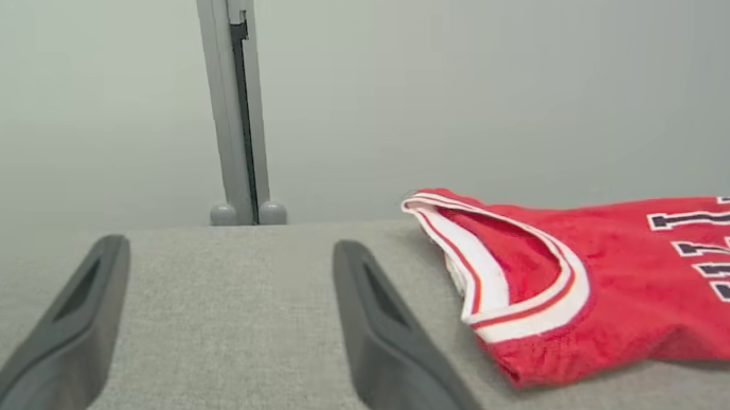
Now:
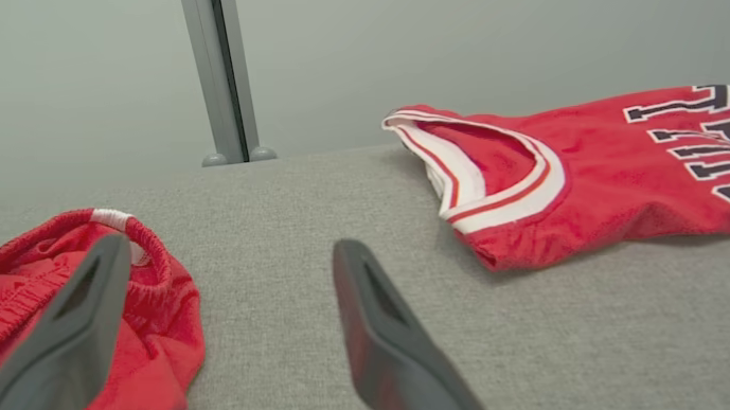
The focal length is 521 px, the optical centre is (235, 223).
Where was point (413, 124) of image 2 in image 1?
[434, 209]
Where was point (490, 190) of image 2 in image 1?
[513, 295]
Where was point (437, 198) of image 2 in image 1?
[456, 294]
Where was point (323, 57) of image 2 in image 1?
[340, 120]
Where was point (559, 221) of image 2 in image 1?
[584, 337]
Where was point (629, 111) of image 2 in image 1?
[654, 218]
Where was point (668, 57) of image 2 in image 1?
[682, 147]
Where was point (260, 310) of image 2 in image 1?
[271, 405]
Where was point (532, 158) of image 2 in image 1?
[556, 263]
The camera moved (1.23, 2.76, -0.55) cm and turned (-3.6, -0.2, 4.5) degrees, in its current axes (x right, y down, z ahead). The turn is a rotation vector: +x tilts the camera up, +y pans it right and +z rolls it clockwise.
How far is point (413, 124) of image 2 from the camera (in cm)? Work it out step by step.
In image 1: (434, 209)
Lens distortion: small
With the camera's turn undone = (434, 209) rotated by (3.6, 0.2, -4.5) degrees = (434, 160)
Parallax in y = 160 - 124 = 36 px
Pixels from centre = 160 - 223 = -63 px
Depth = (focal length × move down - pixels from centre × move ahead) / parallax = (521 × 2.76 - (-63) × (-0.55)) / 36 = (1437.96 - 34.65) / 36 = 1403.31 / 36 = 39.0 cm
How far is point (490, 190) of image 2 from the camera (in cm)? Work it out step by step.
In image 1: (513, 295)
Lens distortion: small
With the camera's turn undone = (513, 295) rotated by (3.6, 0.2, -4.5) degrees = (517, 240)
Parallax in y = 240 - 190 = 50 px
Pixels from centre = 240 - 223 = 17 px
Depth = (focal length × move down - pixels from centre × move ahead) / parallax = (521 × 2.76 - 17 × (-0.55)) / 50 = (1437.96 - (-9.35)) / 50 = 1447.31 / 50 = 28.9 cm
